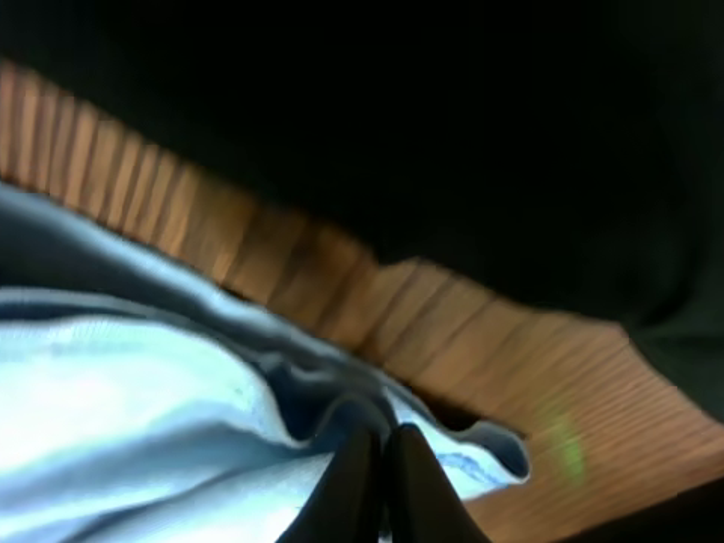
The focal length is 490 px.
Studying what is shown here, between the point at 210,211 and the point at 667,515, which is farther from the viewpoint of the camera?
the point at 667,515

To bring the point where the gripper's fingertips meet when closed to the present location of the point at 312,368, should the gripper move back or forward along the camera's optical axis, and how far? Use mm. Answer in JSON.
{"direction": "forward", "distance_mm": 24}

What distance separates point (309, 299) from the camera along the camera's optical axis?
0.353 ft

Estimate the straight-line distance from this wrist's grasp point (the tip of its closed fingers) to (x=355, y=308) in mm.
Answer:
30

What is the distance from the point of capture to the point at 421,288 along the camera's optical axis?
0.105 m

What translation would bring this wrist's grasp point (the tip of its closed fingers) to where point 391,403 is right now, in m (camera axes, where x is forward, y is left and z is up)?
(0.031, -0.004, 0.000)

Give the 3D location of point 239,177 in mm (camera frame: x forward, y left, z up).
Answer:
(85, 21, 16)

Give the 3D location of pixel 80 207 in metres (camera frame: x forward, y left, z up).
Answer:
(0.091, 0.051, 0.012)

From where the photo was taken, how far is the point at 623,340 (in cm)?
11.8

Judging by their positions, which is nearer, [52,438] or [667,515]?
[52,438]

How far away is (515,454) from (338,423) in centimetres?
6.3

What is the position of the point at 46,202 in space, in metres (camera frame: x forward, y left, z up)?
(0.089, 0.056, 0.012)

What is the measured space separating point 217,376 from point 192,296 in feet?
0.068

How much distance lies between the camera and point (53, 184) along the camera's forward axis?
8.7 centimetres

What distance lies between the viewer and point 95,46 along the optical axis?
68 mm

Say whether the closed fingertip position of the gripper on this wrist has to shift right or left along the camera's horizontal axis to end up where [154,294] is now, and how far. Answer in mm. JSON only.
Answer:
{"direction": "left", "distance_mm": 46}

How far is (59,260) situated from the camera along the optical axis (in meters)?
0.096

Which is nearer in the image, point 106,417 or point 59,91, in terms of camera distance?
point 59,91

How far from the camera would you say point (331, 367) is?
119 mm

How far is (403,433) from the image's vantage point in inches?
3.36

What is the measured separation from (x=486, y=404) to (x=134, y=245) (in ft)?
0.327

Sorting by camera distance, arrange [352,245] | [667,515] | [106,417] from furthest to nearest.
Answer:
1. [667,515]
2. [106,417]
3. [352,245]

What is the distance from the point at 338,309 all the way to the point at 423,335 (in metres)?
0.022

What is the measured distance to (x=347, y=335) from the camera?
11.6 centimetres

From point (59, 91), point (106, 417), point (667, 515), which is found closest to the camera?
point (59, 91)
